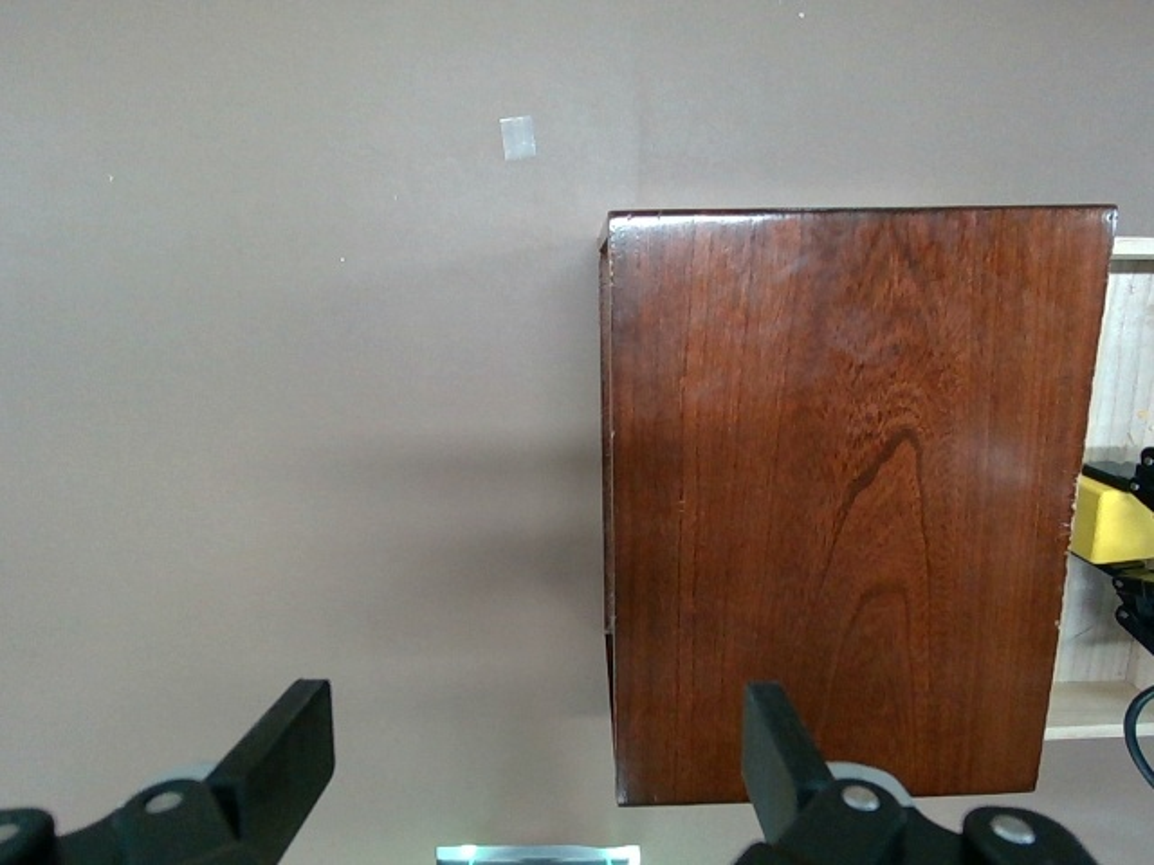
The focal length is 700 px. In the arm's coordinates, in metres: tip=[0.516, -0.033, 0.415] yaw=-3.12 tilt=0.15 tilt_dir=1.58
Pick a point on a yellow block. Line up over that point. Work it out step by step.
Yellow block: at (1111, 532)
Going straight down, the gripper lands at: (570, 392)
Gap right in the picture ≈ 0.337 m
Gap up in the picture ≈ -0.063 m
Picture right, in the arm's axes = (cos(yaw), sin(yaw)) = (cos(-3.12), sin(-3.12)) = (-1.000, -0.022)
Picture up, in the arm's axes = (-sin(yaw), cos(yaw)) = (0.022, -1.000)
Move = gap right * picture right + gap up * picture up = 0.337 * (-1.000, -0.022) + (-0.063) * (0.022, -1.000) = (-0.338, 0.056) m
Goal = tip + move = (0.516, -0.033) + (-0.338, 0.056) = (0.178, 0.023) m
Distance to move = sqrt((-0.338)^2 + 0.056^2) = 0.343 m
Lined up before the move (within 0.02 m)? 0.343 >= 0.02, so no
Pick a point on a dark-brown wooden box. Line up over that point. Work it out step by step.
Dark-brown wooden box: at (848, 391)
Going straight down, the gripper lands at: (570, 392)
Gap right in the picture ≈ 0.151 m
Gap up in the picture ≈ 0.035 m
Picture right, in the arm's axes = (cos(yaw), sin(yaw)) = (cos(-3.12), sin(-3.12)) = (-1.000, -0.022)
Picture up, in the arm's axes = (-sin(yaw), cos(yaw)) = (0.022, -1.000)
Move = gap right * picture right + gap up * picture up = 0.151 * (-1.000, -0.022) + 0.035 * (0.022, -1.000) = (-0.150, -0.038) m
Goal = tip + move = (0.516, -0.033) + (-0.150, -0.038) = (0.366, -0.071) m
Distance to move = sqrt((-0.150)^2 + (-0.038)^2) = 0.155 m
Lined up before the move (within 0.02 m)? 0.155 >= 0.02, so no
